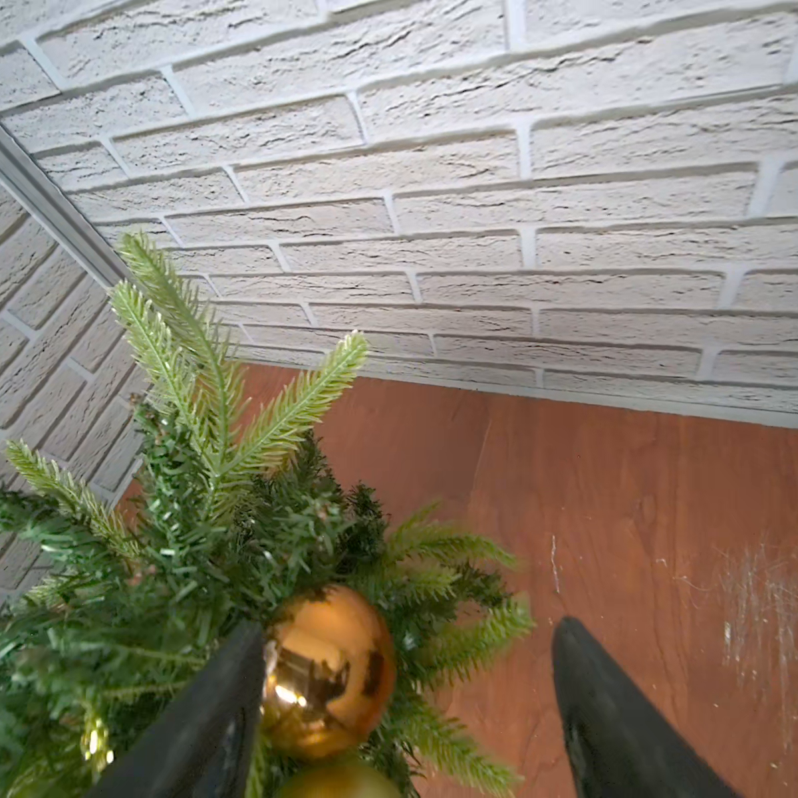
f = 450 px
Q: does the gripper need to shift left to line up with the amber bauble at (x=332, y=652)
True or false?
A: True.
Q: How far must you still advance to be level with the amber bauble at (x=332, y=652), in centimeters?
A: Looking down the gripper's axis, the fingertips are behind the amber bauble at (x=332, y=652) by 2.8 cm.
